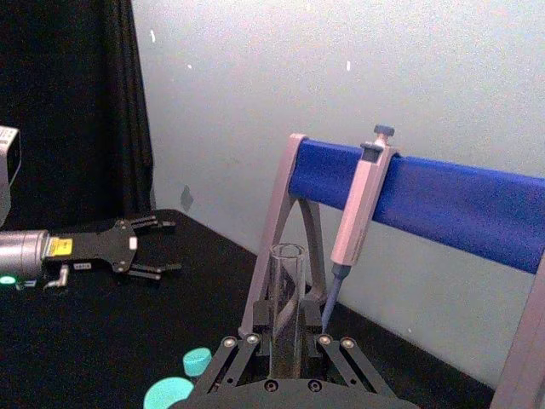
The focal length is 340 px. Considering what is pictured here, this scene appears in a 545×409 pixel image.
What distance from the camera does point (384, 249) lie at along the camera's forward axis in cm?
47.5

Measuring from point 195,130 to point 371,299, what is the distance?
0.545 meters

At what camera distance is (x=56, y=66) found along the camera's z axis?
840mm

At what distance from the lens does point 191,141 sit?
32.34 inches

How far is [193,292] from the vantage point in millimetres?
559

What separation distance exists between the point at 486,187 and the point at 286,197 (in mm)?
215

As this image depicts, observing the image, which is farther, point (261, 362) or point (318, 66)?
point (318, 66)

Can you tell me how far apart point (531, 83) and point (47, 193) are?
1.031 m

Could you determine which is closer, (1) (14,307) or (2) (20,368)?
(2) (20,368)

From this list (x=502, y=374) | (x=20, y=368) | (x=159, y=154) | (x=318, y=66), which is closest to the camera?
(x=502, y=374)

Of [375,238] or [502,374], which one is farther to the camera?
[375,238]

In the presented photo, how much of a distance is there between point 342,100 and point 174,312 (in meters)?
0.400

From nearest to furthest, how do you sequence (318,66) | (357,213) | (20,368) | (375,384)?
1. (375,384)
2. (357,213)
3. (20,368)
4. (318,66)

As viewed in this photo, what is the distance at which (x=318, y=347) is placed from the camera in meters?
0.133

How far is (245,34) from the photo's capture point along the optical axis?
601 millimetres

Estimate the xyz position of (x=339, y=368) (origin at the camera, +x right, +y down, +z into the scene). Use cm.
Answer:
(2.5, 5.9, 12.0)

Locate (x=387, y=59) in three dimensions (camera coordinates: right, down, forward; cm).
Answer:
(14.5, -18.2, 41.6)

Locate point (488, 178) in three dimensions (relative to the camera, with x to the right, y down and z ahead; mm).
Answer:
(172, -21, 262)

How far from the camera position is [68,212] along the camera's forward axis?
946 millimetres

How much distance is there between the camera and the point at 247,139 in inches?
25.90

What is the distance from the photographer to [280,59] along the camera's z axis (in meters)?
0.550

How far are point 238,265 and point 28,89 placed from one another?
684 mm

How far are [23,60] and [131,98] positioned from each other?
0.252 meters
